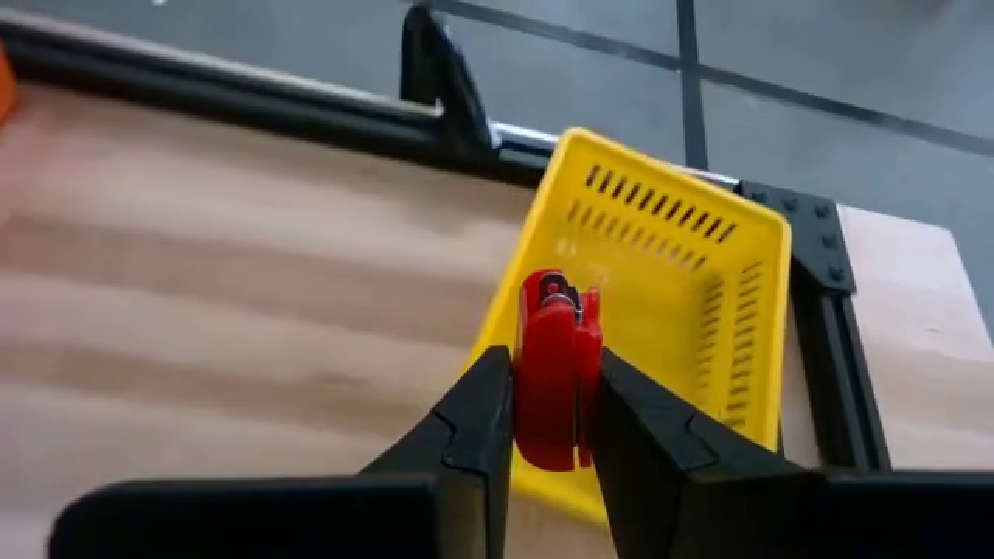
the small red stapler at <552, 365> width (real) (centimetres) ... 1.6
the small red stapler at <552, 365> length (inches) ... 1.6
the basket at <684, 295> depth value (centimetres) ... 26.6
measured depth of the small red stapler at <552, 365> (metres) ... 0.093
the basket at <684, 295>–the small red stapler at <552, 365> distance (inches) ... 7.6
